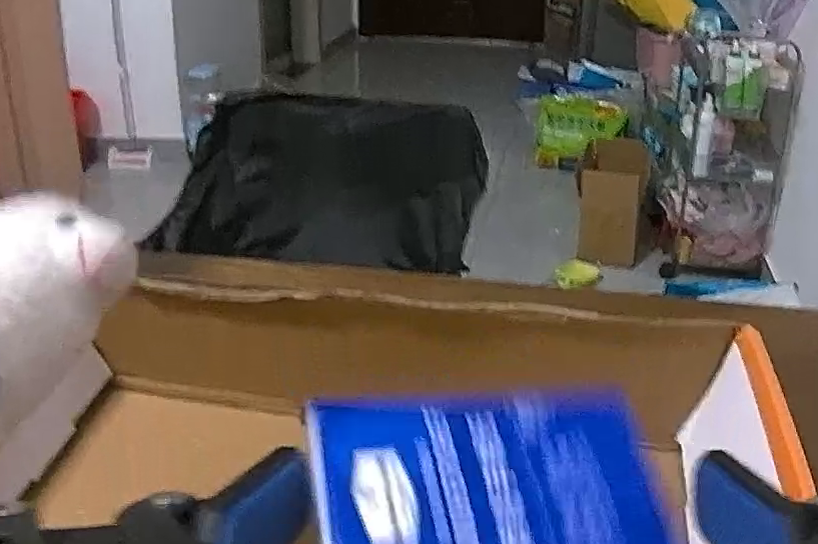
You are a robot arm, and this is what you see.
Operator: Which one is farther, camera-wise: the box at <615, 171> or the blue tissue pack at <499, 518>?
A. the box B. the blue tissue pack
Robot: A
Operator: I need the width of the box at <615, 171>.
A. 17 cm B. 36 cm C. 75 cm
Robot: A
